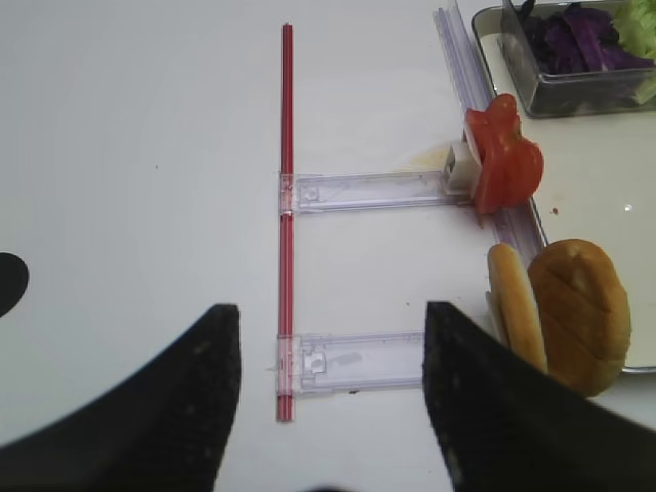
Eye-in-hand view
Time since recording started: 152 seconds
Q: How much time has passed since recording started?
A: 152 seconds have passed since recording started.
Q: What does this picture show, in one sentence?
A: Two dark gripper fingers reach over a white surface with strips of clear and red tape, next to bread-like pieces, a red item and a metal container of leafy vegetables.
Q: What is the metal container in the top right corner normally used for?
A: It is normally used for holding food or ingredients.
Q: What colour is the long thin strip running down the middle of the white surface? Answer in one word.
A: Red
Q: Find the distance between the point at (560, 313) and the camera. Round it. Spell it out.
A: eleven inches
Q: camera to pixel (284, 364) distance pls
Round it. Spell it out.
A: thirteen inches
